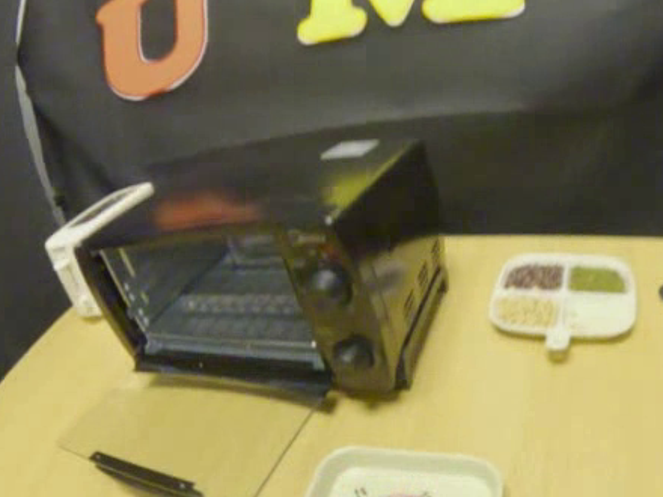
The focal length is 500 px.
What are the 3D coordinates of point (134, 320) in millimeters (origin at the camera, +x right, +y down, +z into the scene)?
(-252, 83, 561)

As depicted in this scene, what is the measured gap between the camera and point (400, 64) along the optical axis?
665 mm

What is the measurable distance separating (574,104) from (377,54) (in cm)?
29.7

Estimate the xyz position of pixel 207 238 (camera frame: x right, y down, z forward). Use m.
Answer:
(-0.109, -0.013, 0.409)

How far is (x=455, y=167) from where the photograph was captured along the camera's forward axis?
2.327ft

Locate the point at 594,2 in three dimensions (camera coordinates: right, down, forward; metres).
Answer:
(0.297, -0.397, 0.502)

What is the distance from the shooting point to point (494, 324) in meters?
0.490

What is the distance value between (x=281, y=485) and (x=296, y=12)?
71.6cm

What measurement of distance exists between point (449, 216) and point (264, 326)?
36.9cm

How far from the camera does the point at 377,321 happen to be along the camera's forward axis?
1.250ft

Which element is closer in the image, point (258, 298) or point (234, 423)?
point (234, 423)

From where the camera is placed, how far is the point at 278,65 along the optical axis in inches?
29.45

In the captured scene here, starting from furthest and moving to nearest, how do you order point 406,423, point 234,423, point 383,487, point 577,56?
1. point 577,56
2. point 234,423
3. point 406,423
4. point 383,487

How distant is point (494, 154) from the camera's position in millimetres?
670

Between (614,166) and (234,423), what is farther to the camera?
(614,166)

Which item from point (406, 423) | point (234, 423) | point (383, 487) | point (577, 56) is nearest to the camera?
point (383, 487)

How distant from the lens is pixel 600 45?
1.726ft

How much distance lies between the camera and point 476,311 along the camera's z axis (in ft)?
1.716

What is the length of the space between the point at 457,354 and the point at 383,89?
1.515 ft

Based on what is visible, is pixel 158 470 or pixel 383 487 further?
pixel 158 470

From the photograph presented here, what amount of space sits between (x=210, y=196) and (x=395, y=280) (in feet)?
0.736

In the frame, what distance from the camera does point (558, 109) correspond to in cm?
59.6

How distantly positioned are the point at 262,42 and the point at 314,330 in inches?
22.98
